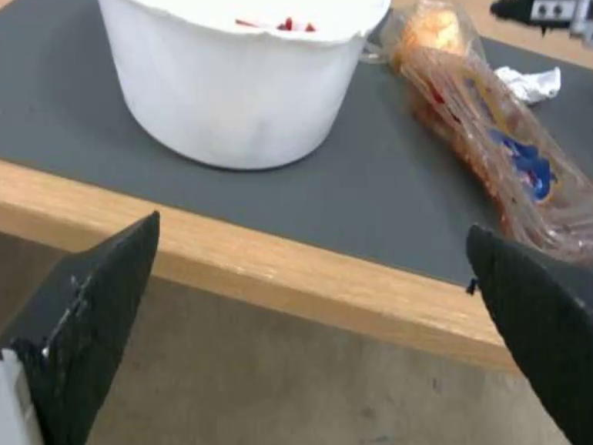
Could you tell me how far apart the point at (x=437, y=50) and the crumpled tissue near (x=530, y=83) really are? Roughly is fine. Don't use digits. Fourteen centimetres.
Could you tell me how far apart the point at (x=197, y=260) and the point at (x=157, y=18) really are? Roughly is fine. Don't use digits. Eleven centimetres.
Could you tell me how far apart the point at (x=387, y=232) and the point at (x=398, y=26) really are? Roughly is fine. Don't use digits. Twenty-one centimetres.
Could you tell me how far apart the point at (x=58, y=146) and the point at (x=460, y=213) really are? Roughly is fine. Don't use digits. Thirty centimetres.
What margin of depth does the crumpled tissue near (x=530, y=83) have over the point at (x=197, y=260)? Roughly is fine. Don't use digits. Twenty-one centimetres.
